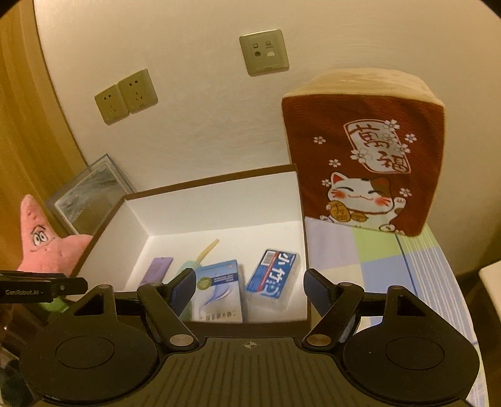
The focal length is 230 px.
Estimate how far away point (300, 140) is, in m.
0.326
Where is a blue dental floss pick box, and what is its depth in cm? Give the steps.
Pixel: (270, 286)
Edges: (254, 271), (294, 285)
Span in pixels = sqrt((294 - 254)^2 + (285 - 271)^2) = 42 px
Real span ≈ 5.8 cm
Distance from the camera = focal length * real span / span in pixels = 230 * 5.8 / 42 = 31.8 cm
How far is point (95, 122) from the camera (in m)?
0.487
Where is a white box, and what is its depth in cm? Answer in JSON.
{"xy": [253, 211], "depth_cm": 41.1}
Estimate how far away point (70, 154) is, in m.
0.498
